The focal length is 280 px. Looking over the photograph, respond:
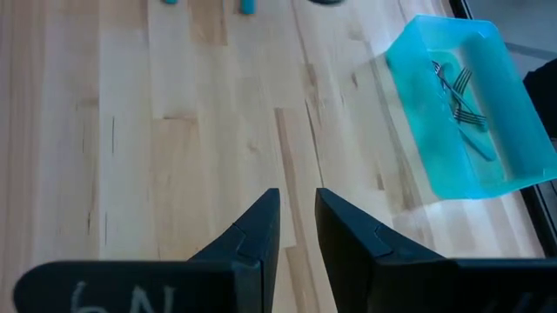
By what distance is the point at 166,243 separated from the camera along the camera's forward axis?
0.252 metres

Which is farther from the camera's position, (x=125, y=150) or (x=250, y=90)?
(x=250, y=90)

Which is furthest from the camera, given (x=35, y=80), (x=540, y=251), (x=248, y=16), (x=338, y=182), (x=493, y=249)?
(x=540, y=251)

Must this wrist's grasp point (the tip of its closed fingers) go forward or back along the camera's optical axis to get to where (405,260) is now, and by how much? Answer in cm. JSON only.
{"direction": "back", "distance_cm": 5.1}

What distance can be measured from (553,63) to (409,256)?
9.196ft

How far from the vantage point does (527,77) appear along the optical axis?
212.5 cm

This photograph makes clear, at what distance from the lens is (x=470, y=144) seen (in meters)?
0.436

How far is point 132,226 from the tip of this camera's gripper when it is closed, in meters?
0.198

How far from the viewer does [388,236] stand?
0.069 metres

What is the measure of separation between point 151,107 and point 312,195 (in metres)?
0.191

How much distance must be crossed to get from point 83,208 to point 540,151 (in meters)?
0.575

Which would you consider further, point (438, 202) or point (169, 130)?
point (438, 202)

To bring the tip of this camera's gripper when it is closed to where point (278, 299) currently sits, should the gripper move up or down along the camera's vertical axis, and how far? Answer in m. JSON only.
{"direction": "down", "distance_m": 0.121}

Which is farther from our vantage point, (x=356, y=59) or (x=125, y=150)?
(x=356, y=59)

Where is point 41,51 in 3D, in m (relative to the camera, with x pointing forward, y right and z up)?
(0.261, -0.217, 0.096)

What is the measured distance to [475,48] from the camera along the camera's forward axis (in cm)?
47.3

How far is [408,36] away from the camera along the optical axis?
386 millimetres

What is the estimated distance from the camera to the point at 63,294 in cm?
3.3

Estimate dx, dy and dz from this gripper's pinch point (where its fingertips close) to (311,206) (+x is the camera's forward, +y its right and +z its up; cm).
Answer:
(20.4, 2.9, -3.8)

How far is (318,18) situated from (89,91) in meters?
0.303

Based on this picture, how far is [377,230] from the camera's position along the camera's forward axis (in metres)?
0.072

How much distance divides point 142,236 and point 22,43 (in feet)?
0.684

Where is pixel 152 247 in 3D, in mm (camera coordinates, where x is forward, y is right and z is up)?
(248, -108, -81)

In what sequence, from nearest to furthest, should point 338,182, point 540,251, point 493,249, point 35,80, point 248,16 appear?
point 35,80 < point 338,182 < point 248,16 < point 493,249 < point 540,251

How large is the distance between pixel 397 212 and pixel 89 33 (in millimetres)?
396

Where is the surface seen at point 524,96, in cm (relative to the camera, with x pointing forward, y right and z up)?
(42.1, 37.4, 8.7)

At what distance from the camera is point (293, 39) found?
37.4 cm
